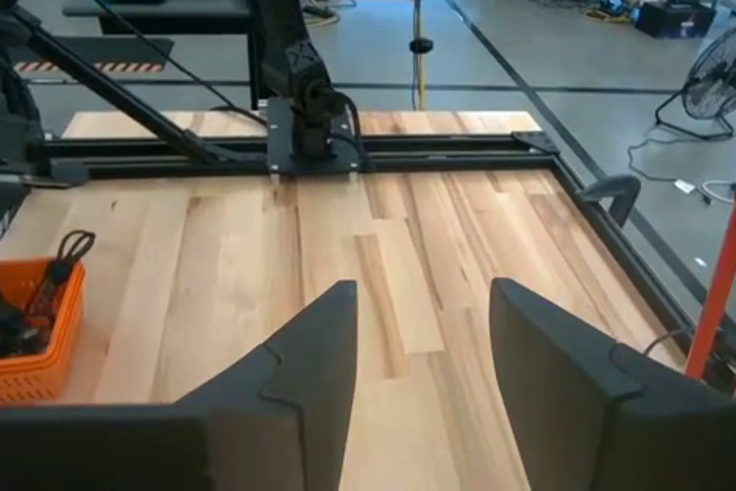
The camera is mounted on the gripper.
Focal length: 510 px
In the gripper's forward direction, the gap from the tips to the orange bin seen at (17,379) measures 22.3 centimetres.
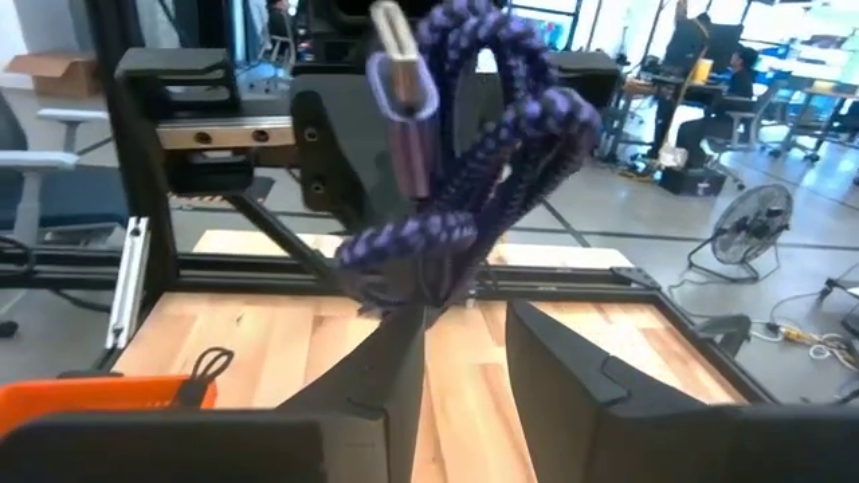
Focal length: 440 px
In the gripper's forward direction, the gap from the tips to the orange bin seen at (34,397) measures 17.6 centimetres.
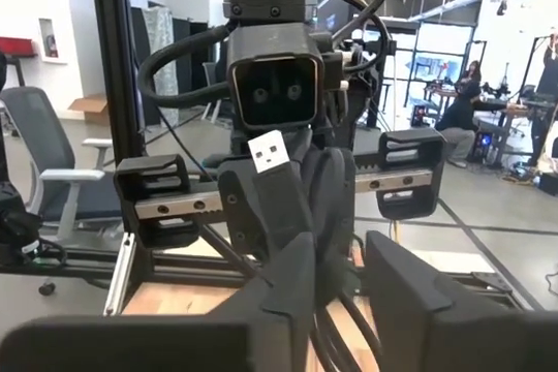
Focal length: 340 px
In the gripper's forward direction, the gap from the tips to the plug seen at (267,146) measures 6.2 centimetres.
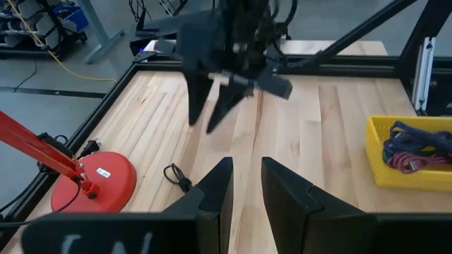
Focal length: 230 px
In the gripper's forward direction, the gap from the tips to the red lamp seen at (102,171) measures 28.4 centimetres.
